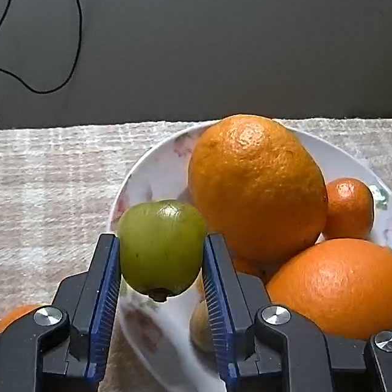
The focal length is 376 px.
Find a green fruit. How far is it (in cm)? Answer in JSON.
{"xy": [161, 248], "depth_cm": 11.4}
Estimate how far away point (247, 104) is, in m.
0.673
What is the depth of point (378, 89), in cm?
74.7
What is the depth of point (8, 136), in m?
0.233
